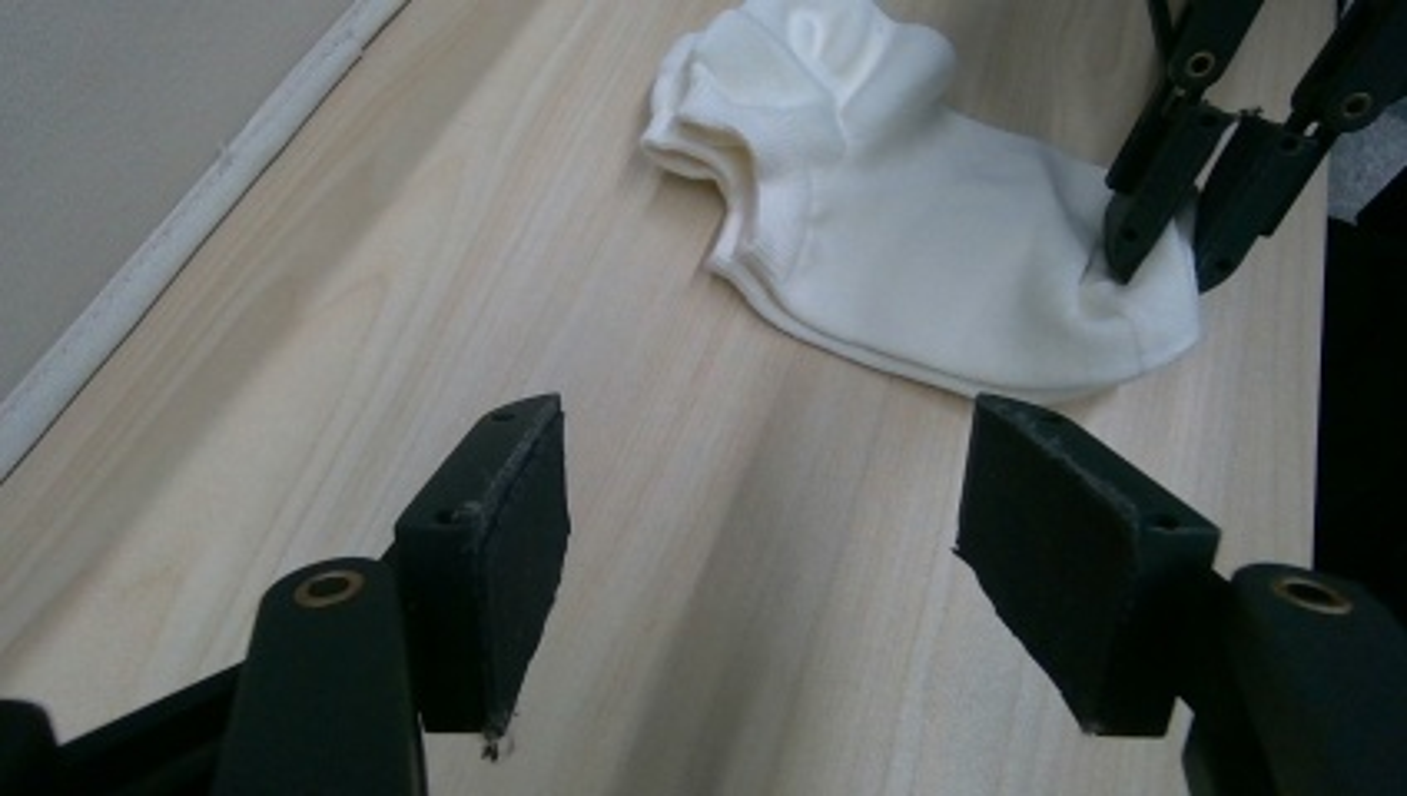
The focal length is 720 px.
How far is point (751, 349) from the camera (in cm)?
18.1
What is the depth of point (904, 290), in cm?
18.9
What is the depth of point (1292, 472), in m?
0.175
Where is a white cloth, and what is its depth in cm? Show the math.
Position in the image: (910, 247)
Edges: (675, 49), (1130, 377)
Apparent size = sqrt((1130 - 675)^2 + (377 - 49)^2) = 561 px
Real size ≈ 15.1 cm
Depth = focal length * real size / apparent size = 720 * 15.1 / 561 = 19.4 cm
